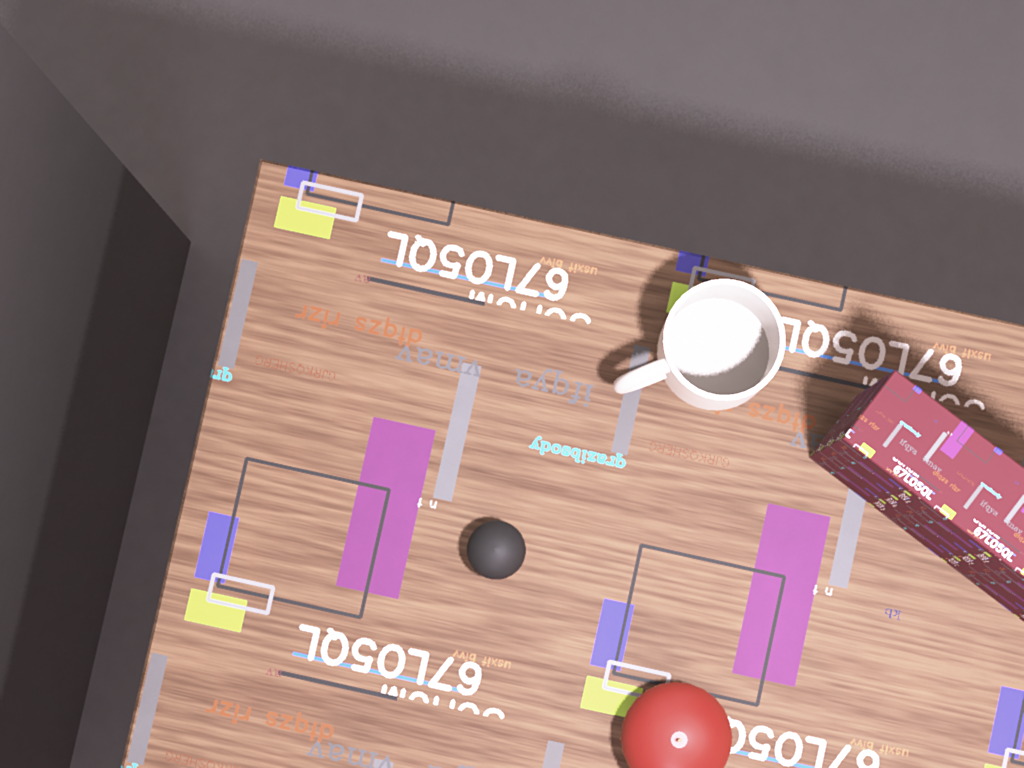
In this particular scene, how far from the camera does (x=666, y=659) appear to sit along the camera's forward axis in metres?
1.93

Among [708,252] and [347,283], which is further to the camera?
[708,252]

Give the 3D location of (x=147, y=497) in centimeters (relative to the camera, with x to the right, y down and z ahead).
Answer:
(-33.9, 10.6, 267.2)

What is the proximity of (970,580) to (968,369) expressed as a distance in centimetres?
14.3

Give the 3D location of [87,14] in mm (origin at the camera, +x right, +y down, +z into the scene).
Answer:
(-401, -349, 2710)

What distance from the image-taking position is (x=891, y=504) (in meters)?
1.86

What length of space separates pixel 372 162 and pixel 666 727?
96.7 centimetres

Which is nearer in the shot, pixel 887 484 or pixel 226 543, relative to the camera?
pixel 887 484

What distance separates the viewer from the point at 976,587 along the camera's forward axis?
193.6 centimetres

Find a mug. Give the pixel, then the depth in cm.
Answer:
[715,347], 194.6 cm

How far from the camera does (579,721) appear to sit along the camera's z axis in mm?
1930

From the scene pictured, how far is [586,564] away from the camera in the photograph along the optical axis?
1.94 meters

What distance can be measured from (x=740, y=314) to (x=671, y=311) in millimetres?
100

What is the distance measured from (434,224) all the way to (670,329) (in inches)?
6.93

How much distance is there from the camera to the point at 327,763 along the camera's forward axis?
1.93 m

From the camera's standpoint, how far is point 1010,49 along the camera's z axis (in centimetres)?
270.4

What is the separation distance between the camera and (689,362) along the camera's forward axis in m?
1.95

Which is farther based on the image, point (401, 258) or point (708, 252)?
point (708, 252)
